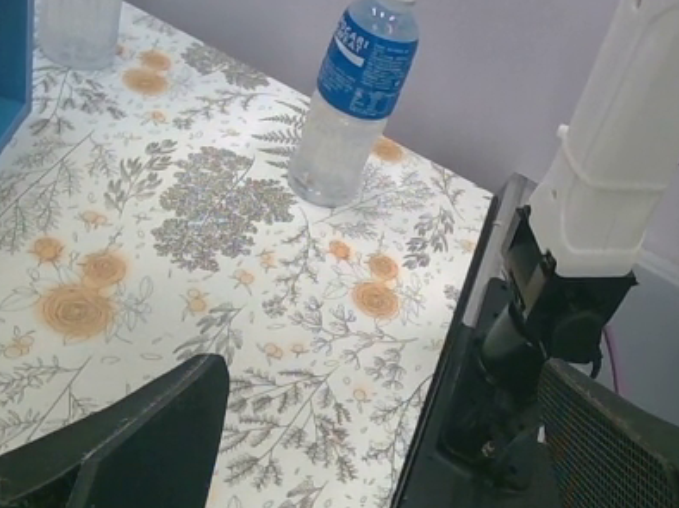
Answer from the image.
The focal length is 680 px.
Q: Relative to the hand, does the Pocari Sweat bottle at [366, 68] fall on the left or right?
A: Left, I think.
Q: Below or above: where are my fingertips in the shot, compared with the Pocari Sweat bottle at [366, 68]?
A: The fingertips appear below the Pocari Sweat bottle at [366, 68] in the shot.
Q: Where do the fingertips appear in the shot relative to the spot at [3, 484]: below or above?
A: The fingertips appear above the spot at [3, 484] in the shot.
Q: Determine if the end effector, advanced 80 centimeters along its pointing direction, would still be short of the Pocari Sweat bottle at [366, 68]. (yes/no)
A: No.
